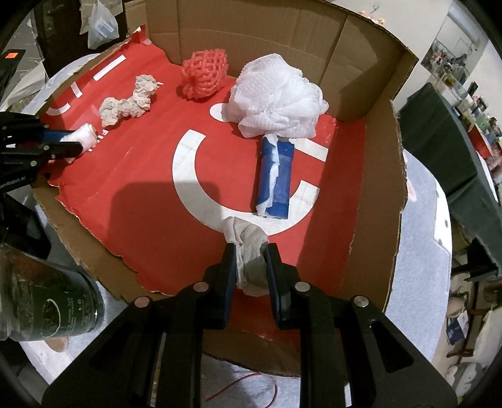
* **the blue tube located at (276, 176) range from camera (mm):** 151
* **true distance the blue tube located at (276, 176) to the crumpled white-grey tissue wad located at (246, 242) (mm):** 58
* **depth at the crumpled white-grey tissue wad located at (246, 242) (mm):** 124
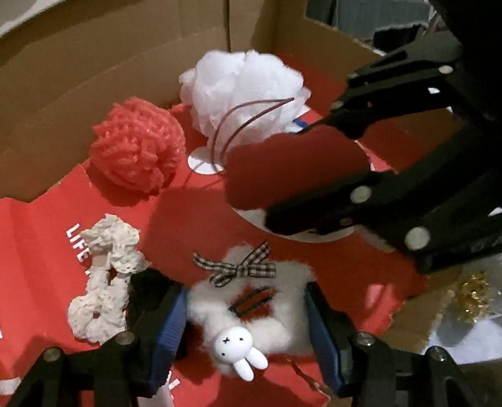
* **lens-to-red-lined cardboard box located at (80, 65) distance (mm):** 141
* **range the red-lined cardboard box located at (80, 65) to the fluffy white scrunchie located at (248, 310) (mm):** 193
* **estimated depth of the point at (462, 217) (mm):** 55
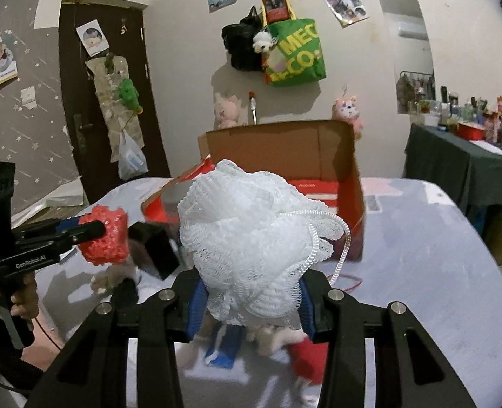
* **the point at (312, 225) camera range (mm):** 99
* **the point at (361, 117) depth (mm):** 1105
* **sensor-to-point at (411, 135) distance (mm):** 992
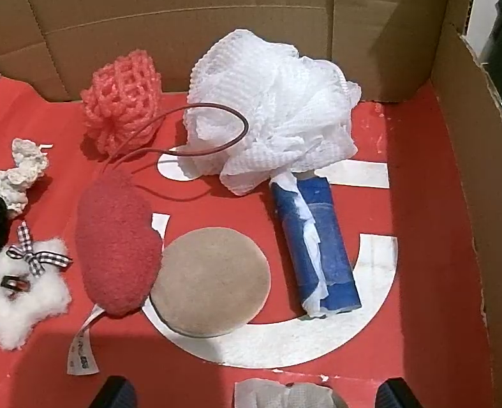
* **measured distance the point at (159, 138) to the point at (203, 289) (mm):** 122
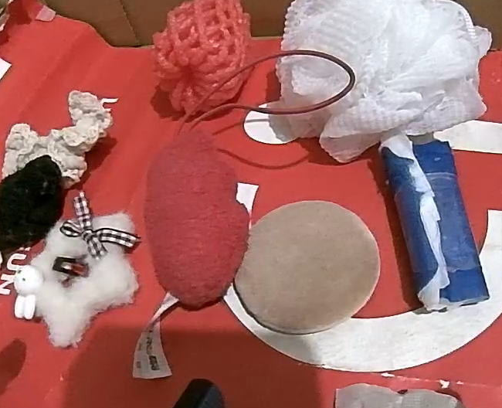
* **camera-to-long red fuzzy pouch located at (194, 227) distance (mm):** 168
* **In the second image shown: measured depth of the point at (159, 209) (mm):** 178
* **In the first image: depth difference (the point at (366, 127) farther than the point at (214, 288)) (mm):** 101
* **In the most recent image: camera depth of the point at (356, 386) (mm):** 145
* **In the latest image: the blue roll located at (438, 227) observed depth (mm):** 161
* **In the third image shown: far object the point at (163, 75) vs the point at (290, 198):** point at (163, 75)
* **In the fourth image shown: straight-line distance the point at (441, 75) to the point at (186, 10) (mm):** 166
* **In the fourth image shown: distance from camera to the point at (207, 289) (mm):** 170
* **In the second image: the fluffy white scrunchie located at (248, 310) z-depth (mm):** 109
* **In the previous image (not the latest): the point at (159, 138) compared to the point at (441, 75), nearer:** point at (441, 75)
